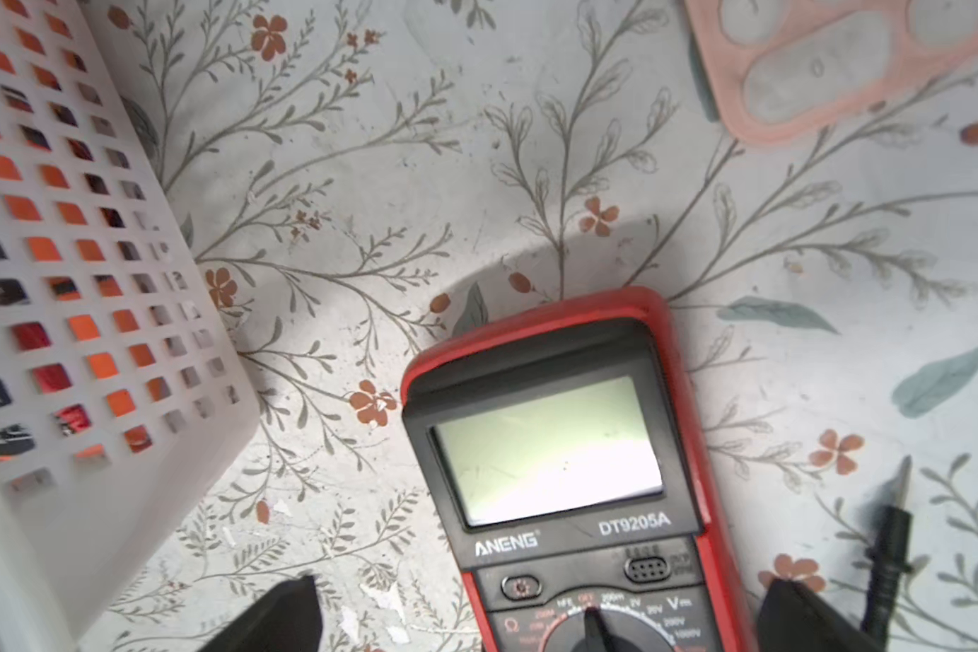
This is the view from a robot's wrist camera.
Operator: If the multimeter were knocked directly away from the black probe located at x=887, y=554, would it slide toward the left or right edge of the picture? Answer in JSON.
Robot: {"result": "left"}
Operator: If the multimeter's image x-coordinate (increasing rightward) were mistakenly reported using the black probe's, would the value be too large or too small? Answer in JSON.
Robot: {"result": "too large"}
